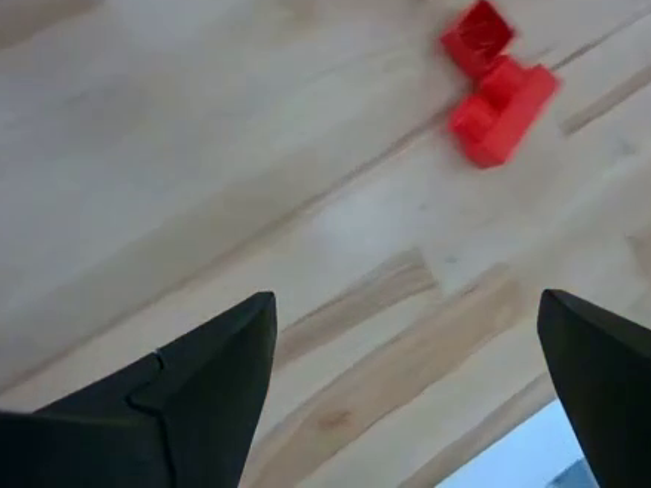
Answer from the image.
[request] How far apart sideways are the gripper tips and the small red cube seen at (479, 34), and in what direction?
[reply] Close to 54 mm right.
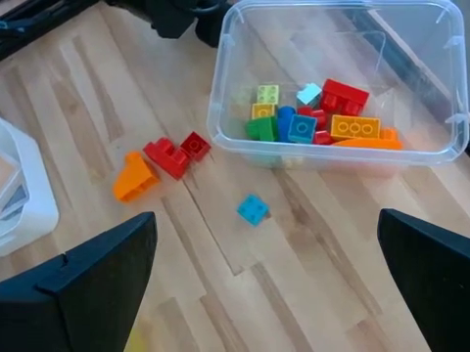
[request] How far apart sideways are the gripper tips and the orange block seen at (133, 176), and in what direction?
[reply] Close to 174 mm left.
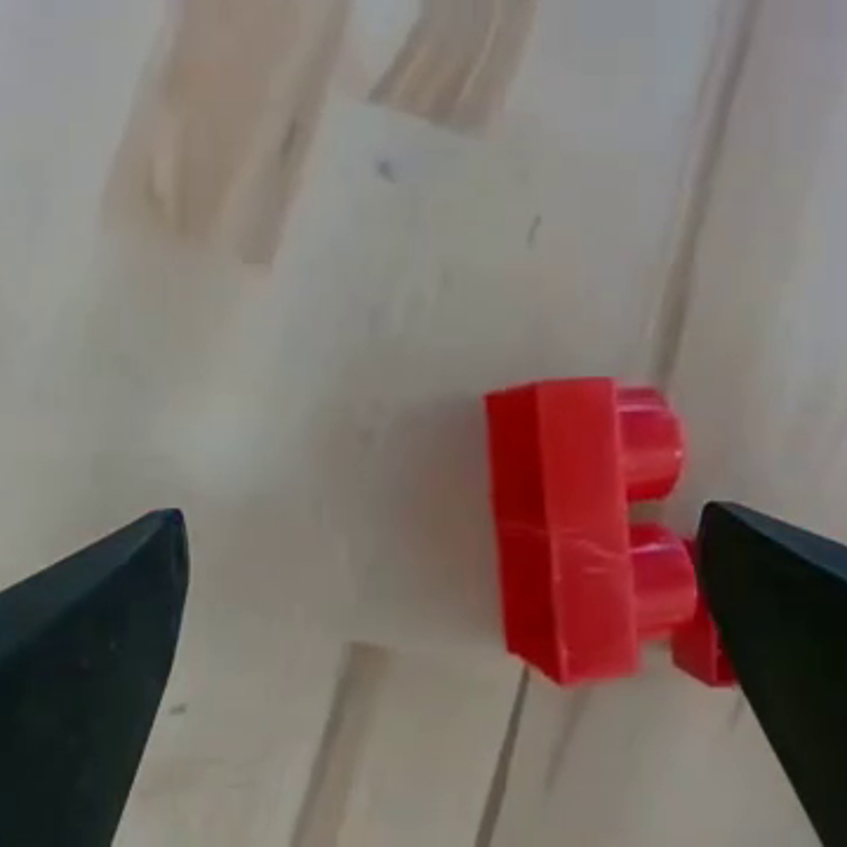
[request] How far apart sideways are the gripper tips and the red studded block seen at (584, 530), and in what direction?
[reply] Close to 30 mm right.
